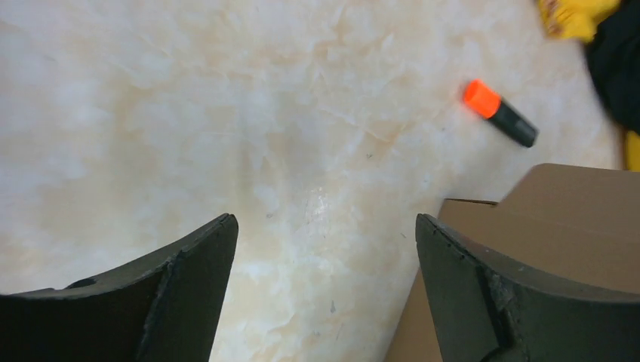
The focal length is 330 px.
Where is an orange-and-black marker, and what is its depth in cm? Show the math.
Position in the image: (483, 99)
Endpoints: (493, 123), (508, 104)
Span in the image = √((508 − 493)² + (123 − 104)²) = 24 px
True span ≈ 2.4 cm
Depth = focal length × true span ÷ span in the image = 330 × 2.4 ÷ 24 = 33.0 cm
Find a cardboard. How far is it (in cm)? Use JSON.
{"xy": [563, 225], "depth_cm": 21.7}
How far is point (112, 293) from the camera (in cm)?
6.4
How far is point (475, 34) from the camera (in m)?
0.326
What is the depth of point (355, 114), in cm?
27.9
